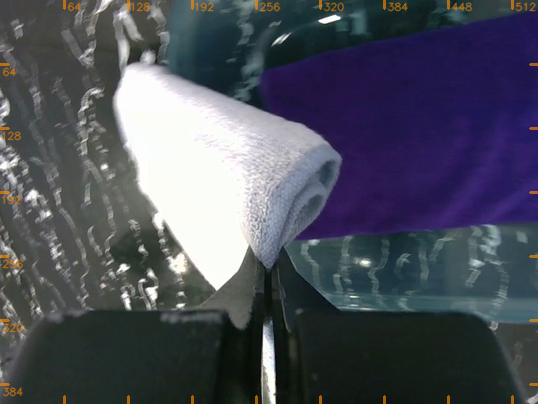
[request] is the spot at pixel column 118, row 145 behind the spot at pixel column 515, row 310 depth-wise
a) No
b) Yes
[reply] b) Yes
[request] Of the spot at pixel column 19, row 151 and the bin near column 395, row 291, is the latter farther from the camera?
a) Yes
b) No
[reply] b) No
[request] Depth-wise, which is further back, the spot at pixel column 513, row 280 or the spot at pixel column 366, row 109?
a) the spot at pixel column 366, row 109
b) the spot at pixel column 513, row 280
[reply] b) the spot at pixel column 513, row 280
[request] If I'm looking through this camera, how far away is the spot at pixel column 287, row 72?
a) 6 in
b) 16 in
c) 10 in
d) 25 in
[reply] c) 10 in
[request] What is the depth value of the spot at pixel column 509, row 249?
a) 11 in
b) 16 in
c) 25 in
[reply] a) 11 in
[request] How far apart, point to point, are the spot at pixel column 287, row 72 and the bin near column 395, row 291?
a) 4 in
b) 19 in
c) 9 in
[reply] c) 9 in
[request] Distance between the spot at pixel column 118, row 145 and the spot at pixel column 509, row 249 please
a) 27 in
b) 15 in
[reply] b) 15 in
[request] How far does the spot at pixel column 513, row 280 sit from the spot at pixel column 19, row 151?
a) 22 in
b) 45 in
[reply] a) 22 in
